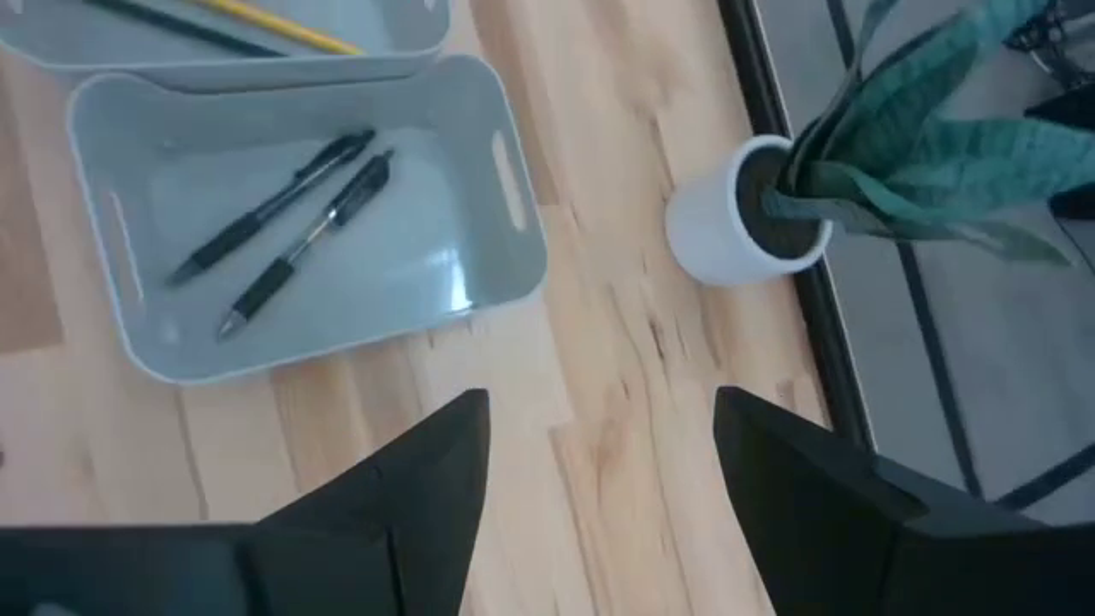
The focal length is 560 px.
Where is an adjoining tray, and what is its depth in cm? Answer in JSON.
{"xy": [435, 257], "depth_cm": 35.5}
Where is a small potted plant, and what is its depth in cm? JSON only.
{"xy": [895, 171], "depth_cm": 30.3}
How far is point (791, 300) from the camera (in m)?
0.472
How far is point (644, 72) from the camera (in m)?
0.443
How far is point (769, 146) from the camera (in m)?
0.384
